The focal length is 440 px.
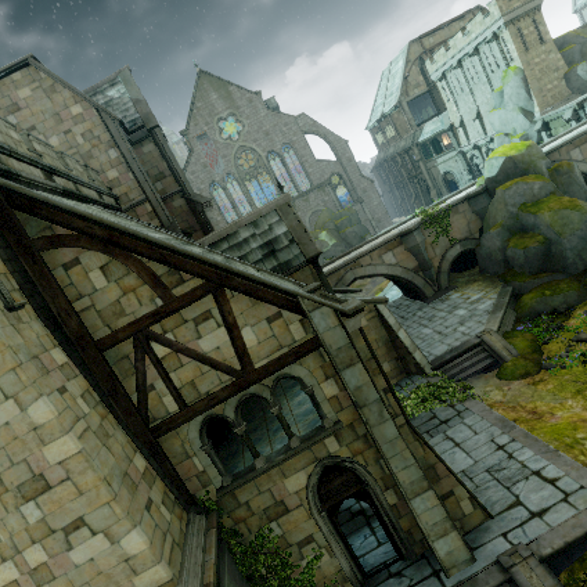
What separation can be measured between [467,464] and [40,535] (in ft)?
38.7

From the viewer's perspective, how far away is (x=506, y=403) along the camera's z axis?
1763cm

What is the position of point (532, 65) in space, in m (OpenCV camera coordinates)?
(21.20, -20.28, 40.36)

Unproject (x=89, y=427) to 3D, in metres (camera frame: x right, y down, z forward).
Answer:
(-4.02, 2.63, 8.55)

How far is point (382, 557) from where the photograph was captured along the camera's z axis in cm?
1225

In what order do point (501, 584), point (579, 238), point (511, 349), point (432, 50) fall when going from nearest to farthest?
point (501, 584), point (511, 349), point (579, 238), point (432, 50)

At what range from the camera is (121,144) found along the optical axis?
23030 mm

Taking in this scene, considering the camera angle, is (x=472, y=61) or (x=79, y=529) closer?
(x=79, y=529)

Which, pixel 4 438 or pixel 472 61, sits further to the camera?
pixel 472 61

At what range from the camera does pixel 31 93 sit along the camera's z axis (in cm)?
2237

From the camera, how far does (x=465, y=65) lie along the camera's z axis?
154ft

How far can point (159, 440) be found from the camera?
1042 centimetres

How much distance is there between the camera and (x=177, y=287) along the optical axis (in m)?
10.1

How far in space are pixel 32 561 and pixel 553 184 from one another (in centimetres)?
2847

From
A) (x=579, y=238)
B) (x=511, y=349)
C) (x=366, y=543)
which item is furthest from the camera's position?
(x=579, y=238)

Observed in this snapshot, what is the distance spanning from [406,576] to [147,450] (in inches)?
287

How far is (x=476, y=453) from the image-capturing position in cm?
1424

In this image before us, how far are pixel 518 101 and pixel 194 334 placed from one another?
140 feet

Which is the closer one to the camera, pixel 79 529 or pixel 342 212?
pixel 79 529

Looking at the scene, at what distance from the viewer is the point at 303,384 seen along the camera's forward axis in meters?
10.7

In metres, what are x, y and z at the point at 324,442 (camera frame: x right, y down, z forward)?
(0.75, 3.71, 11.04)

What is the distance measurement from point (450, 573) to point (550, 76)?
1733 inches

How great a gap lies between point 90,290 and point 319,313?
521cm
